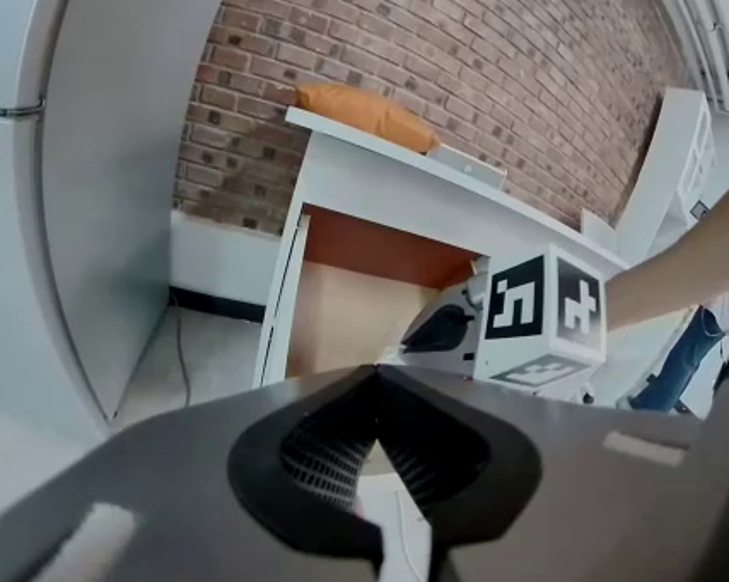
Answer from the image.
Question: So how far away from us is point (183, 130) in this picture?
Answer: 587 mm

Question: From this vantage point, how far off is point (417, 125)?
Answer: 566 mm

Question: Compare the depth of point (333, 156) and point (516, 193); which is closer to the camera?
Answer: point (333, 156)

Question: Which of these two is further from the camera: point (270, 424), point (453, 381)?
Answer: point (453, 381)

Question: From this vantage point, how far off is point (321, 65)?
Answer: 563 mm

